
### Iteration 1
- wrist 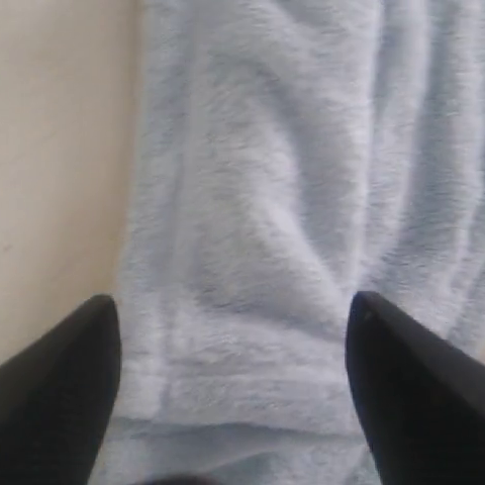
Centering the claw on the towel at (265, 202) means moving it 10 millimetres right and 14 millimetres up.

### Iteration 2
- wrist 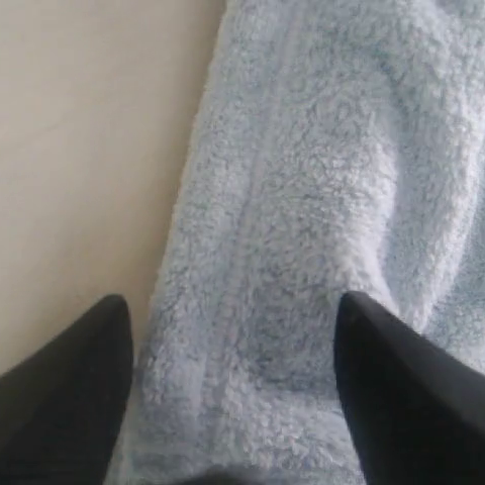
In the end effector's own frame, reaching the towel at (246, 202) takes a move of 2 millimetres right, 27 millimetres up and 33 millimetres forward.
